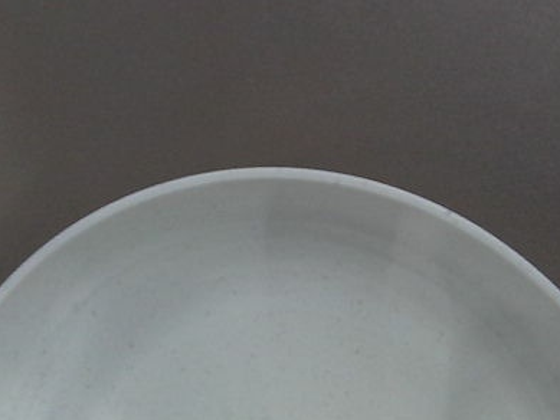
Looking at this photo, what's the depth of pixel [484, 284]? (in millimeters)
171mm
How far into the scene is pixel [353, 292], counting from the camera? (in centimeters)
19.0cm
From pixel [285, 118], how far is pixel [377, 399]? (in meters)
0.087m
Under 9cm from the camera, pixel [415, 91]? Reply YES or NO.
NO
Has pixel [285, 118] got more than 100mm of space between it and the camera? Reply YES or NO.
YES
